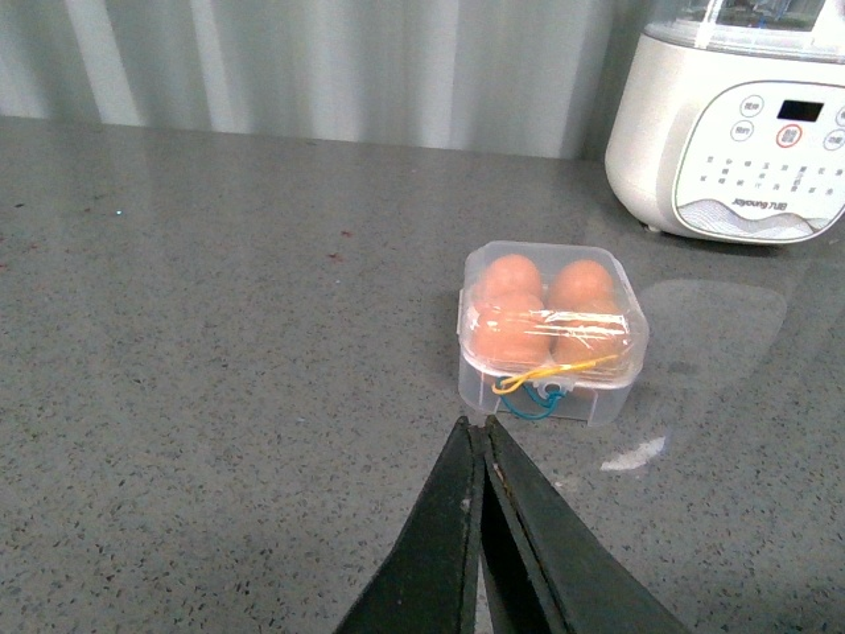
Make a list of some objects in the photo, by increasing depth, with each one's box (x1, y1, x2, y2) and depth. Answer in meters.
- brown egg: [549, 299, 627, 365]; 0.270 m
- clear plastic egg container: [457, 242, 648, 425]; 0.273 m
- brown egg: [470, 292, 549, 369]; 0.273 m
- brown egg: [547, 259, 614, 310]; 0.308 m
- brown egg: [474, 254, 543, 310]; 0.315 m
- white kitchen appliance: [606, 0, 845, 243]; 0.419 m

